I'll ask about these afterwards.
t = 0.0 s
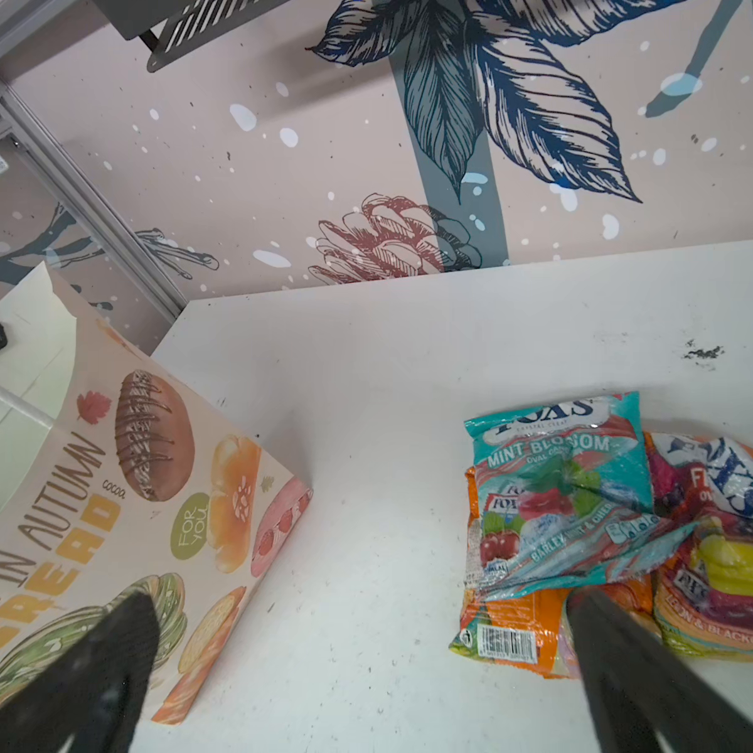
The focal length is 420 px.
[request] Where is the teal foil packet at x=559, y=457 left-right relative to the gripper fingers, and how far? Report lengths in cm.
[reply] right: 13.9
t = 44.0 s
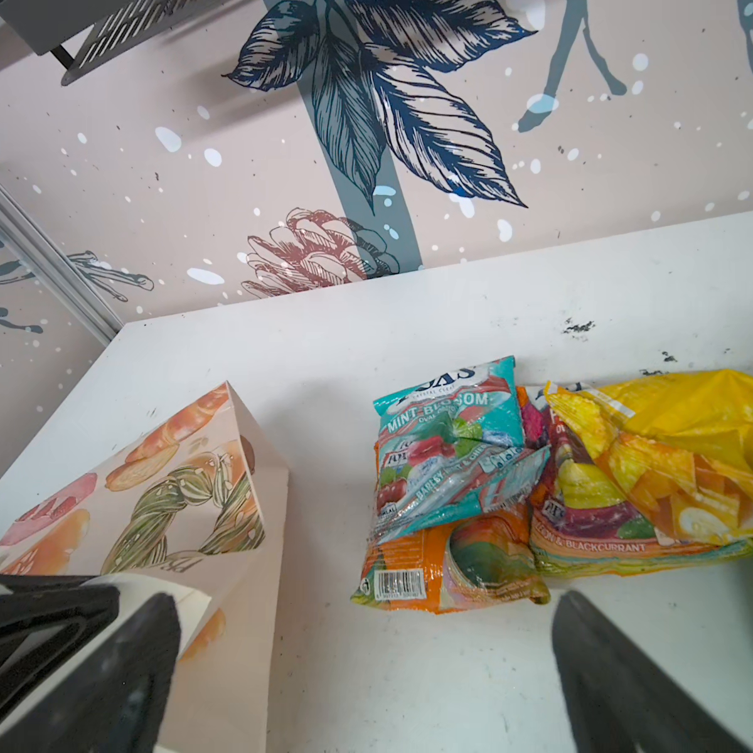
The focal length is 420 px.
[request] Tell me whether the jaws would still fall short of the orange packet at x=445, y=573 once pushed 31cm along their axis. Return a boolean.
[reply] False
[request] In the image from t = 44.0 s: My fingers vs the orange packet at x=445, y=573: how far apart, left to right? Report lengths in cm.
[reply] right: 5.3
